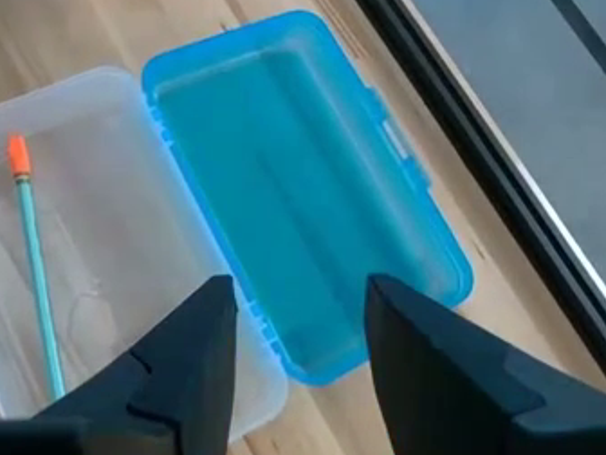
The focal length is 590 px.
A card covers exactly one half of the image, right or left. Which half must it be if the teal pencil near (18, 152) is hidden?
1: left
2: right
1

If the photo were rotated 180 degrees, which side would the teal pencil near (18, 152) end up on, left or right?
1: left
2: right
2

